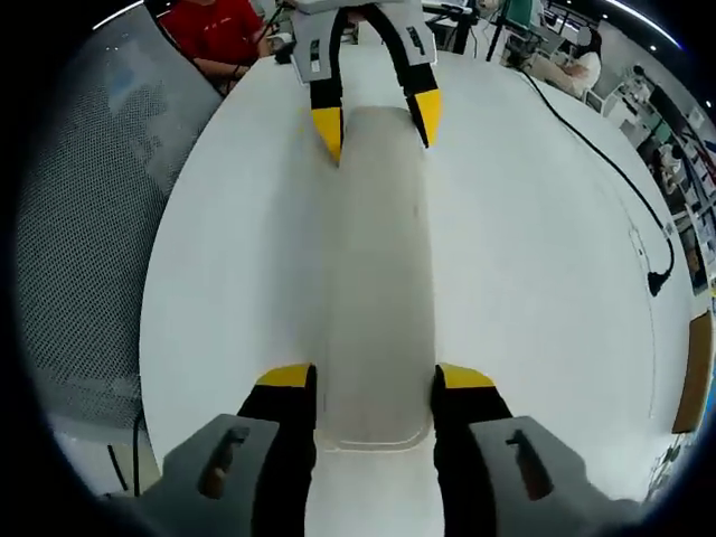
Query: what is distance between the spot at 412,116 and the spot at 483,267
Measure in inches. Roughly is fine.
Result: Around 5 inches.
Query: In this image, which is closer: the spot at 412,116 or the case at 375,280?
Result: The case at 375,280.
Query: What's the depth of the spot at 483,267 in this frame? Measure in inches. Roughly is fine.
Result: Around 6 inches.
Query: Given the spot at 190,278 and the spot at 530,102, return the one farther from the camera.
Result: The spot at 530,102.
Query: The spot at 295,323 — depth? Measure in inches. Roughly is fine.
Result: Around 5 inches.
